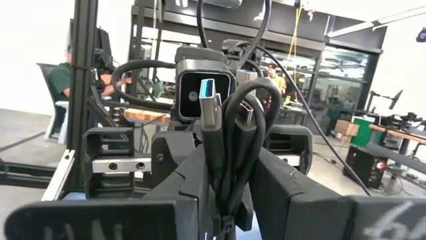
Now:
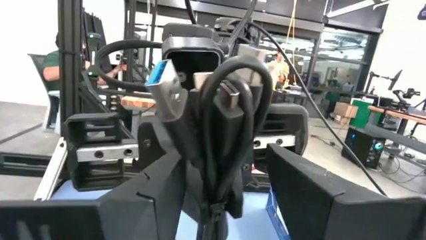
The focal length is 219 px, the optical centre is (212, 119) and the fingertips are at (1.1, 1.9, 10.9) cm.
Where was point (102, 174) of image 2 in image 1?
[112, 186]
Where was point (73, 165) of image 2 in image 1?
[88, 176]
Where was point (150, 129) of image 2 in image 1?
[163, 144]
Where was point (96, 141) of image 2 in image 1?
[111, 154]
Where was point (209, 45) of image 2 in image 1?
[221, 68]
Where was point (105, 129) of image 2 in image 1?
[120, 142]
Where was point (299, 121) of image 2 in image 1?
[304, 142]
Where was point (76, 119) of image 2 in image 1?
[95, 132]
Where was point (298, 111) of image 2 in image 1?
[304, 132]
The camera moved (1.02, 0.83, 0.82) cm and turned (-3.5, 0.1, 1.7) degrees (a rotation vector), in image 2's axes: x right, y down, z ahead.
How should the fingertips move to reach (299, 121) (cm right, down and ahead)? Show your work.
Match in image 1: (304, 142)
Lens distortion: small
Without the rotation = (304, 142) rotated by (3.5, -0.1, -1.7) degrees = (304, 126)
Disparity in x = 304 - 299 = 5 px, too small to triangulate
Depth ≈ 18.0 cm
Right of the camera = (x - centre x) * depth / focal length = (299 - 212) * 18.0 / 219 = 7.2 cm
Down from the camera = (y - centre y) * depth / focal length = (121 - 119) * 18.0 / 219 = 0.2 cm
Offset = (right, down, depth) - fingertips = (7.2, 0.2, 18.0) - (1.1, 1.9, 10.9) = (6.1, -1.7, 7.1) cm
Would closing now pinch that exact spot? no
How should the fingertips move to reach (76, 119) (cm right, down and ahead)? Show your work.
Match in image 1: (95, 132)
Lens distortion: small
Without the rotation = (95, 132) rotated by (3.5, -0.1, -1.7) degrees = (95, 122)
Disparity in x = 95 - 76 = 19 px
Pixels from centre = 95 - 212 = -117 px
Depth = (focal length * move right - pixels from centre * move ahead) / disparity = (219 * 1.02 - (-117) * 0.82) / 19 = (223.38 - (-95.94)) / 19 = 319.32 / 19 = 16.8 cm
Right of the camera = (x - centre x) * depth / focal length = (76 - 212) * 16.8 / 219 = -10.4 cm
Down from the camera = (y - centre y) * depth / focal length = (119 - 119) * 16.8 / 219 = 0.0 cm
Offset = (right, down, depth) - fingertips = (-10.4, 0.0, 16.8) - (1.1, 1.9, 10.9) = (-11.5, -1.9, 5.9) cm
Would closing now pinch that exact spot? no
